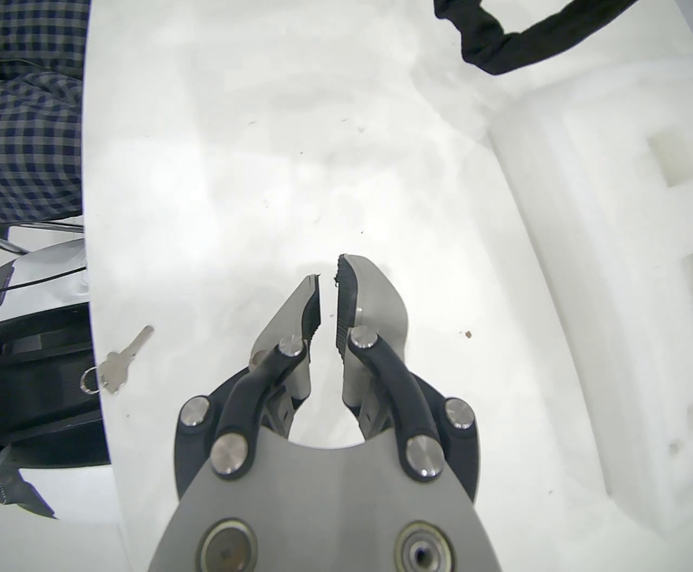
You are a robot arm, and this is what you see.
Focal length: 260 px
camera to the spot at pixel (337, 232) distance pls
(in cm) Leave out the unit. 19.7
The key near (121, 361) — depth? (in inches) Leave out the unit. 7.8
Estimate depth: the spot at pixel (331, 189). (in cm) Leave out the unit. 20.0
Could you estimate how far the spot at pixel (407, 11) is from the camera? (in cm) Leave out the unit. 20.9
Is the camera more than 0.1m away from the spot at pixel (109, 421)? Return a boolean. True
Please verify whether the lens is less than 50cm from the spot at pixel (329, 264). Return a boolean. True
